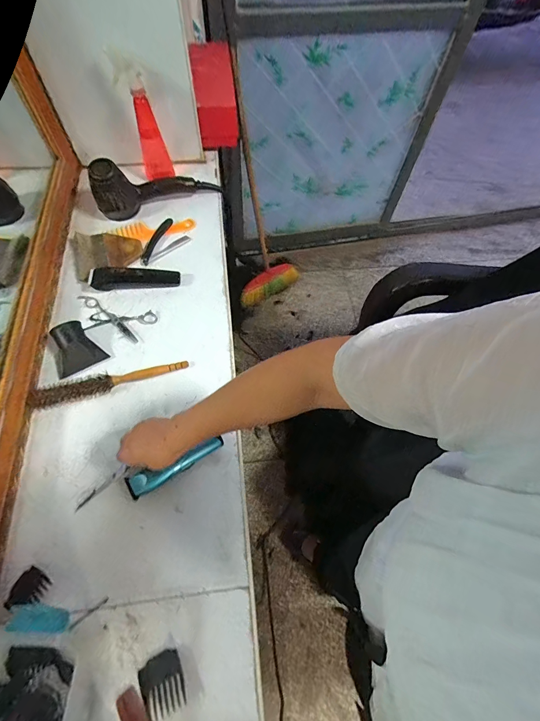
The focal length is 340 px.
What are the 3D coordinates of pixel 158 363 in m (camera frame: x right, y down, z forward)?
(-0.203, 0.005, 0.616)

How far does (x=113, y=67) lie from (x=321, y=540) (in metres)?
1.329

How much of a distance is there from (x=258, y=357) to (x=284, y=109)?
3.030ft

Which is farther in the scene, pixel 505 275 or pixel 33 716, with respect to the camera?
pixel 505 275

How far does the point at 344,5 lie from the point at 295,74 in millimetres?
210

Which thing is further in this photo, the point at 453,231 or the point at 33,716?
the point at 453,231

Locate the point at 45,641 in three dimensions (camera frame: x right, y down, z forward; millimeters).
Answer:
(-235, 295, 355)

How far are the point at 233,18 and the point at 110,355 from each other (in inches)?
40.17

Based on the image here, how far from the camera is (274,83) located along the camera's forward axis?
1127 mm

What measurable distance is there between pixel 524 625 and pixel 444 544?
0.181 feet

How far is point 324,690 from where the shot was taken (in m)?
0.959

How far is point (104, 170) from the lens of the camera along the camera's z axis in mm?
691

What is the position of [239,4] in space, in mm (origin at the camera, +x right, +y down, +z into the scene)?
(-84, -983, 934)

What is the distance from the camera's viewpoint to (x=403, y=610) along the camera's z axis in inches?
8.84

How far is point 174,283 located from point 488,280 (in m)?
0.738

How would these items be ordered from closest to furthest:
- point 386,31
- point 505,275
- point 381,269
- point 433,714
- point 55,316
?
point 433,714 → point 55,316 → point 505,275 → point 386,31 → point 381,269

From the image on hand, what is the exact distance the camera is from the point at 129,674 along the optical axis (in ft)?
1.360

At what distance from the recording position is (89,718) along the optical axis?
39.1cm

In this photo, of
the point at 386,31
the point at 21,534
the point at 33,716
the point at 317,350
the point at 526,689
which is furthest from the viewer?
the point at 386,31

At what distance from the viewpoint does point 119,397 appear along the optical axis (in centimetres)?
57.9

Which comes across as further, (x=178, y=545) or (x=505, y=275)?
(x=505, y=275)

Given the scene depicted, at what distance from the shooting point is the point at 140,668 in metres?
0.418

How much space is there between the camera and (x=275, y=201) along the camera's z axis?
4.966 ft
